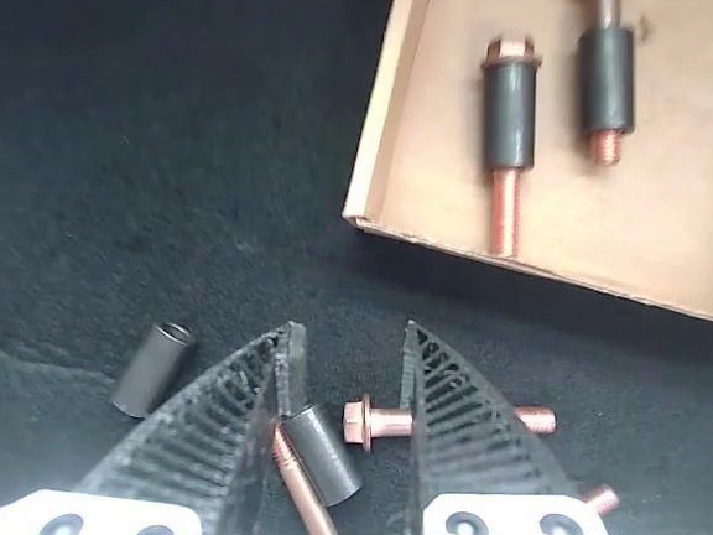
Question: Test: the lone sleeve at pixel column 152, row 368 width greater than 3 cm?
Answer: No

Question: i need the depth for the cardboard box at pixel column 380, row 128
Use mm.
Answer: Around 171 mm

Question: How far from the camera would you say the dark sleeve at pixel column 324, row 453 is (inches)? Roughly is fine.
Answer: Around 8 in

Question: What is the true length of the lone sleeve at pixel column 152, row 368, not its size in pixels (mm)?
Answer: Around 37 mm

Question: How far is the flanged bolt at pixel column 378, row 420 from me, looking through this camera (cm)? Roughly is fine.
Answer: Around 20 cm

